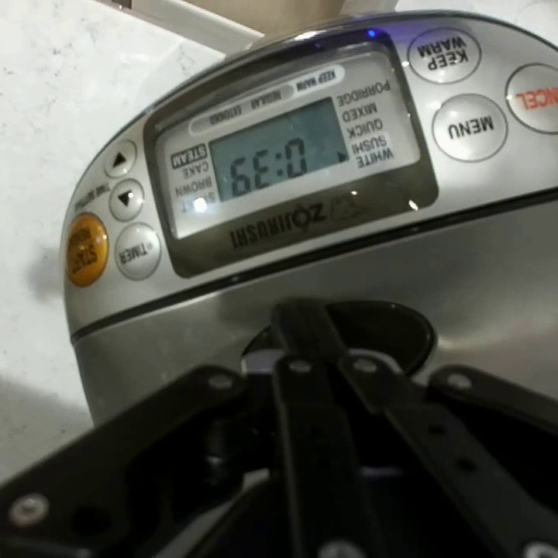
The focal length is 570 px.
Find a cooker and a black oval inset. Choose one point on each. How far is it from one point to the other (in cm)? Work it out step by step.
Cooker: pixel (532, 263), depth: about 16.1 cm
Black oval inset: pixel (389, 329), depth: about 16.8 cm
Gap in the image plane: about 4.3 cm
Depth gap = 16.8 - 16.1 = 0.7 cm
Total distance = sqrt(gap in the image plane^2 + depth gap^2) = sqrt(4.3^2 + 0.7^2) = 4.4 cm
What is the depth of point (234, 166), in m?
0.185
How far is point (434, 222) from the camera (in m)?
0.163
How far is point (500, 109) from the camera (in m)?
0.164
